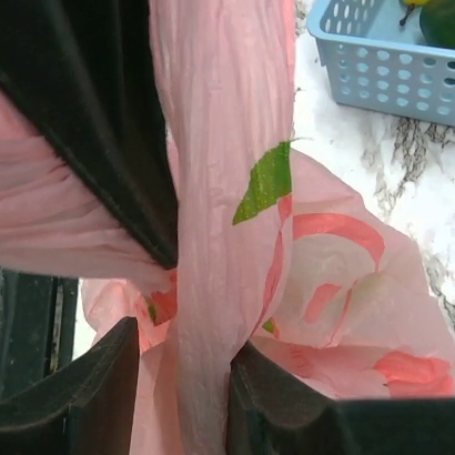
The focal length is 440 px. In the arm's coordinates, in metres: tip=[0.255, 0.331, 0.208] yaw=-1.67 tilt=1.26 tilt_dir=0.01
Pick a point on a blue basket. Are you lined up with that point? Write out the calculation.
Blue basket: at (382, 66)
Spot straight below the gripper: (176, 326)
Offset right in the image ≈ 0.104 m
Offset up in the image ≈ 0.204 m
Image right, in the arm's axes = (cos(yaw), sin(yaw)) = (cos(-1.67), sin(-1.67)) = (-0.099, -0.995)
Image up, in the arm's axes = (-sin(yaw), cos(yaw)) = (0.995, -0.099)
Move = offset right * image right + offset up * image up = 0.104 * (-0.099, -0.995) + 0.204 * (0.995, -0.099) = (0.193, -0.124) m
New position = tip + move = (0.255, 0.331) + (0.193, -0.124) = (0.448, 0.207) m
Distance to move = sqrt(0.193^2 + (-0.124)^2) = 0.229 m
Lined up (within 0.02 m)? 0.229 >= 0.02, so no
